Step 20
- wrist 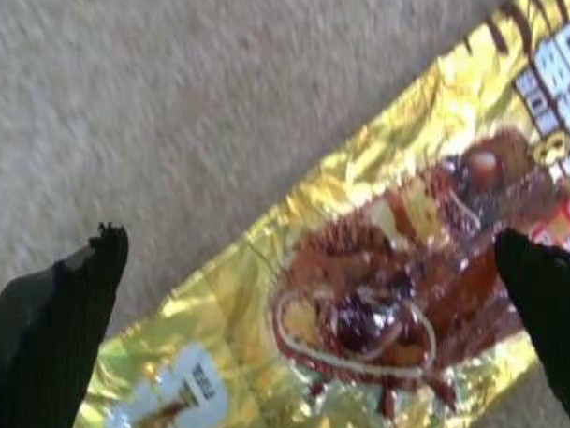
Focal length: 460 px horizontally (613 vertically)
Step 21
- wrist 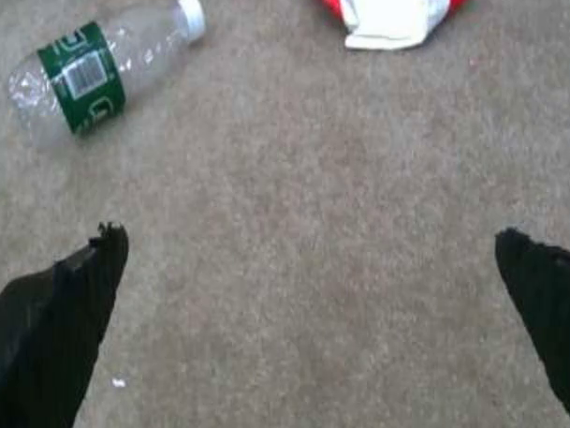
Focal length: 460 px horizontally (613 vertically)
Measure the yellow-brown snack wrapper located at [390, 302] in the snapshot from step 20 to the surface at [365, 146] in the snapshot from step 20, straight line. 0.038m
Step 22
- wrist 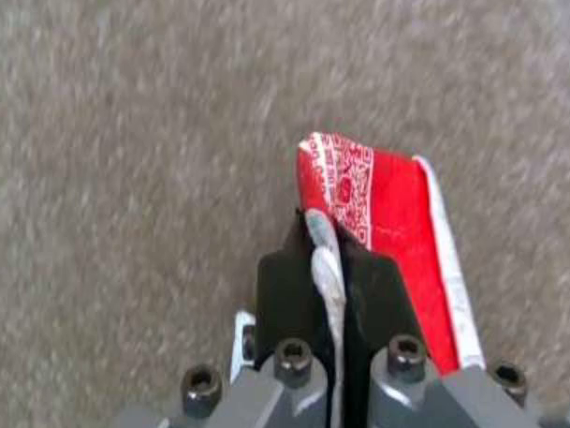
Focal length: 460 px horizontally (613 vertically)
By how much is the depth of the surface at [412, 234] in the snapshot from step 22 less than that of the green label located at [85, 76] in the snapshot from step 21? 0.242m
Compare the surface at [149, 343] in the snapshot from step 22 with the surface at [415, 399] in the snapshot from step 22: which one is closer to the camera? the surface at [415, 399] in the snapshot from step 22
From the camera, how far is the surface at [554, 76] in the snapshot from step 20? 0.152m
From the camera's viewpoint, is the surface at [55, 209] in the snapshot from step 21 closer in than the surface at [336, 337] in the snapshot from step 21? no
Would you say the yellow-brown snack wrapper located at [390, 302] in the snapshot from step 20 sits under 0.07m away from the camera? no
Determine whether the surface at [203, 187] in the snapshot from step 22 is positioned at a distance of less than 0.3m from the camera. yes
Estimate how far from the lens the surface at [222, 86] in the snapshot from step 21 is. 0.443m
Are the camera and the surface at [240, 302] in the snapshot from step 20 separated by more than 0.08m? yes
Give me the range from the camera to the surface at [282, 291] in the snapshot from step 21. 0.331m
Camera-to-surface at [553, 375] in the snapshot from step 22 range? 0.173m
